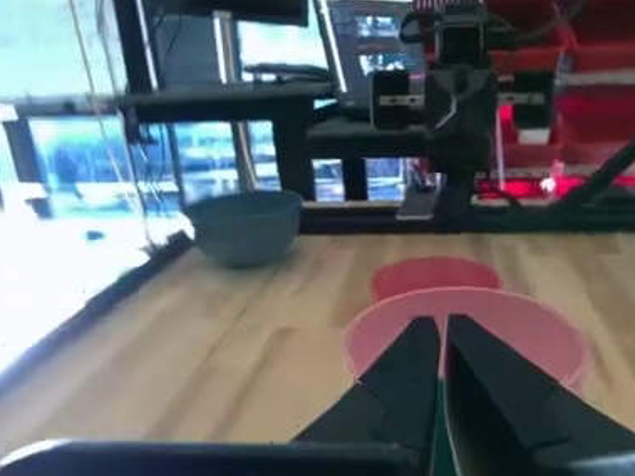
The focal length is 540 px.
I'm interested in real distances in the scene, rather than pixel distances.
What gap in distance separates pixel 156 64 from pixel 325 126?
0.424 meters

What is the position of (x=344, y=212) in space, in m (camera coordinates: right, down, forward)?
(0.044, -0.040, 0.849)

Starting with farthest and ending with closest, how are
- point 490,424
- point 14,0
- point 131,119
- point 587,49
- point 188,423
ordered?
1. point 14,0
2. point 587,49
3. point 131,119
4. point 188,423
5. point 490,424

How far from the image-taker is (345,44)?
1.283m

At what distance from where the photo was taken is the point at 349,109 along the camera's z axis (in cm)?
121.3

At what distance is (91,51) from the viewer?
9.286 feet

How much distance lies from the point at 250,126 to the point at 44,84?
219.6cm

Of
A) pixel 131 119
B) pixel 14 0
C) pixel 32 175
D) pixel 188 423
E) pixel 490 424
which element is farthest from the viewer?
pixel 32 175

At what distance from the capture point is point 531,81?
541 mm

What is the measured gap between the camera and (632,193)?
0.787m

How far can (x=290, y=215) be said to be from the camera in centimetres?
67.8

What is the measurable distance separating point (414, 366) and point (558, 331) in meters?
0.268

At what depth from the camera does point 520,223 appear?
743 mm

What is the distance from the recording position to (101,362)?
0.487 meters

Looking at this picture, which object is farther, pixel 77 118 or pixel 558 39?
pixel 77 118

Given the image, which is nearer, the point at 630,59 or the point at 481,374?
the point at 481,374

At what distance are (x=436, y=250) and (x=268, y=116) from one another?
1.975 feet

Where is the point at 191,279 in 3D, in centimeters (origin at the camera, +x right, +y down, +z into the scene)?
(-14.6, 4.9, 66.5)

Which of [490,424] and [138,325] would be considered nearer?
[490,424]

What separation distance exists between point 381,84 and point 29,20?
2808 mm

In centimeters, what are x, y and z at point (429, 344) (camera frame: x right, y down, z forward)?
(1.8, 1.7, 8.6)

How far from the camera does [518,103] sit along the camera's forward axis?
55.2 cm

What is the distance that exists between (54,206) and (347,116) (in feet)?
8.151
